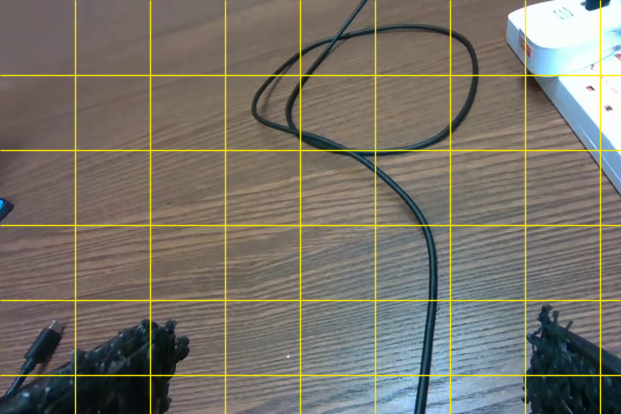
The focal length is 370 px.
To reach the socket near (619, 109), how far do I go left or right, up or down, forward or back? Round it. Head 16 centimetres right, 3 centimetres up and 17 centimetres forward.
